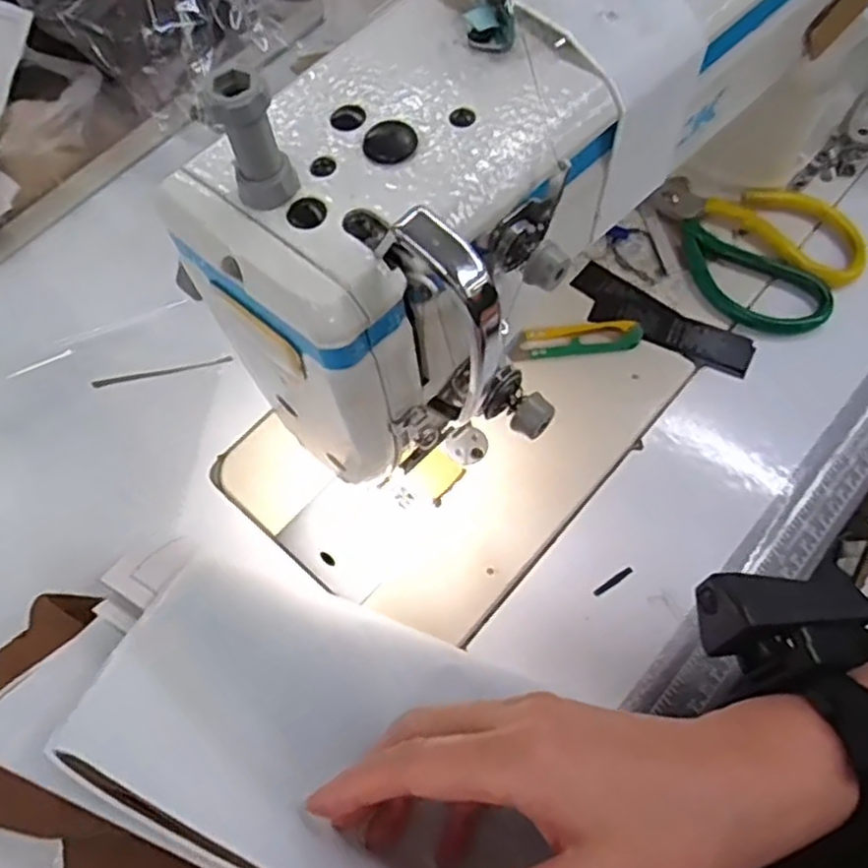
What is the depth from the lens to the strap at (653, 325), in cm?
44.4
